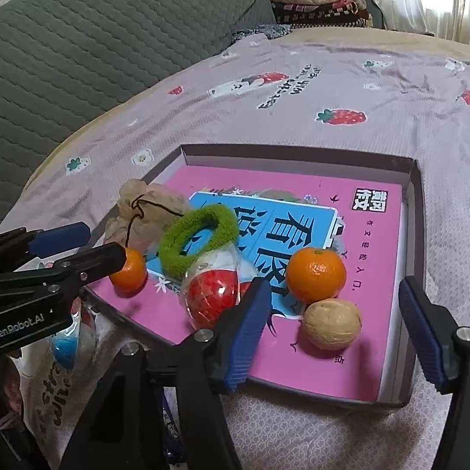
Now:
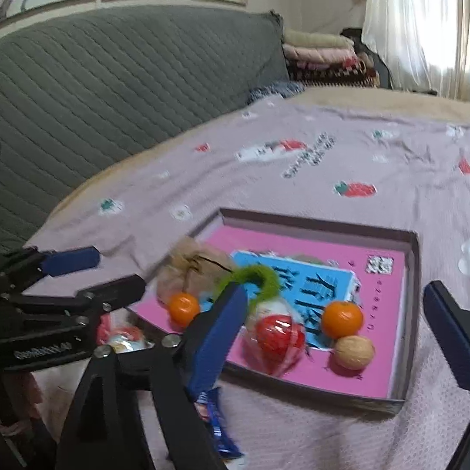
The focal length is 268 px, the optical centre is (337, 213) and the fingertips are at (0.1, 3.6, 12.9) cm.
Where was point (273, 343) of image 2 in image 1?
[210, 312]
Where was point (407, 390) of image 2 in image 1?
[412, 377]
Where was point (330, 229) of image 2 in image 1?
[310, 159]
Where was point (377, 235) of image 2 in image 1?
[368, 164]
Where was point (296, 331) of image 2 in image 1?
[239, 294]
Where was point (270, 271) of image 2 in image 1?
[228, 212]
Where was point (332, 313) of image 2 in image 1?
[299, 265]
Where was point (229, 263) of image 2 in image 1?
[181, 206]
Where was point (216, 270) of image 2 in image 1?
[162, 216]
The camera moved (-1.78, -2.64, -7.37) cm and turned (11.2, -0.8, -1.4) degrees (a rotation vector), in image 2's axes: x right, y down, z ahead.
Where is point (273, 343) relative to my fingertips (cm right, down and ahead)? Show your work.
Match in image 1: (210, 312)
Lens distortion: too large to triangulate
Estimated depth ≈ 18.6 cm
Right of the camera ≈ -4.9 cm
Down from the camera ≈ 10.1 cm
From the fingertips = (right, down, depth) - fingertips = (-4.9, 10.1, 18.6) - (0.1, 3.6, 12.9) = (-5.0, 6.5, 5.7) cm
Between the fingers? no
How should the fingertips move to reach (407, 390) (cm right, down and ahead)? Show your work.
Match in image 1: (412, 377)
Lens distortion: too large to triangulate
Estimated depth ≈ 15.9 cm
Right of the camera ≈ 5.2 cm
Down from the camera ≈ 12.9 cm
From the fingertips = (right, down, depth) - fingertips = (5.2, 12.9, 15.9) - (0.1, 3.6, 12.9) = (5.1, 9.3, 3.0) cm
Between the fingers? no
